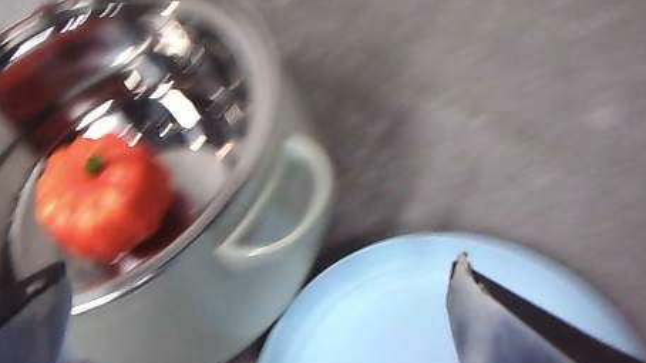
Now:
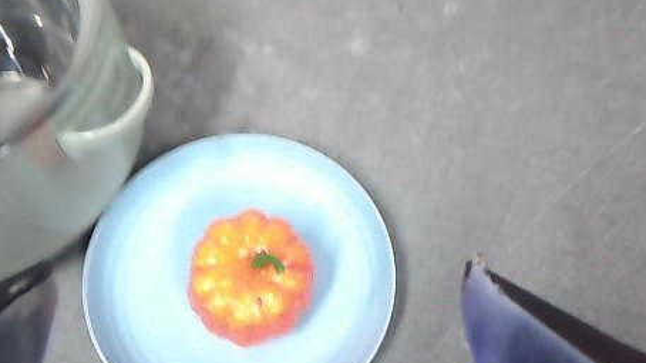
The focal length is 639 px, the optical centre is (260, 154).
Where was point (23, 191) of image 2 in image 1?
[183, 309]
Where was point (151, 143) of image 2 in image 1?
[334, 232]
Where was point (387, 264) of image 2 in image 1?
out of view
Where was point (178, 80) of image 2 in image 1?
[368, 158]
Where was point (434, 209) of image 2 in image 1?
out of view
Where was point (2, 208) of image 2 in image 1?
[159, 328]
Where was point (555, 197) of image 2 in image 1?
out of view
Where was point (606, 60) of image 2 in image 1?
out of view
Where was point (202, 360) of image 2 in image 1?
out of view
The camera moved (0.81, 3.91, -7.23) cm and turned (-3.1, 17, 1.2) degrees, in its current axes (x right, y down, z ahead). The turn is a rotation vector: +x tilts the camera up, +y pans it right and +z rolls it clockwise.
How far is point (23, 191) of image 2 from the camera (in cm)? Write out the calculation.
Match in image 1: (183, 309)
Lens distortion: small
Without the rotation = (183, 309) rotated by (3.1, -17, -1.2) degrees = (-17, 288)
Parallax in y = 288 - 191 = 97 px
Pixels from centre = 288 - 154 = 134 px
Depth = (focal length · move down - pixels from centre · move ahead) / parallax = (639 · 3.91 - 134 · (-7.23)) / 97 = (2498.49 - (-968.82)) / 97 = 3467.31 / 97 = 35.7 cm
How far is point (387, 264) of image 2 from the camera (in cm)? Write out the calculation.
Match in image 1: out of view, so can't triangulate
Estimated depth ≈ 41.1 cm
